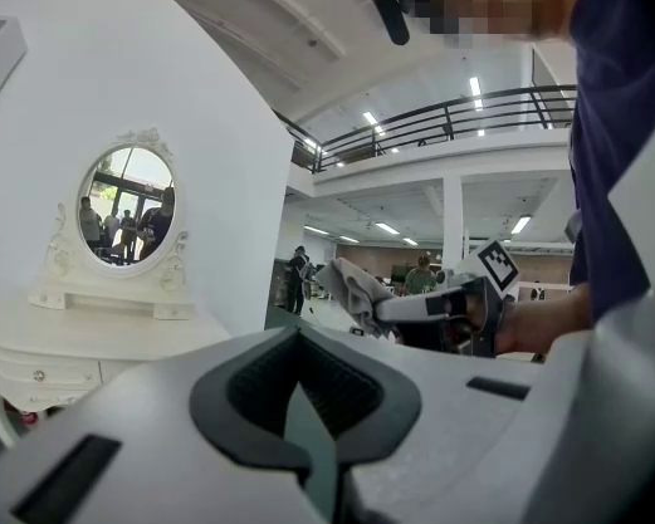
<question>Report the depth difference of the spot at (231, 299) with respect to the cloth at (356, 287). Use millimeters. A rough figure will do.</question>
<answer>795 millimeters</answer>
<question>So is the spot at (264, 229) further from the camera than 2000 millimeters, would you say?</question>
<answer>nope</answer>
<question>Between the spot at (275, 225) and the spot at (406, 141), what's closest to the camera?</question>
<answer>the spot at (275, 225)</answer>
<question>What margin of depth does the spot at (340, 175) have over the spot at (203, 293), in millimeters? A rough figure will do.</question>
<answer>2252 millimeters</answer>
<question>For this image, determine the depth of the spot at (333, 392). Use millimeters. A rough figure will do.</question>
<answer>83 millimeters</answer>
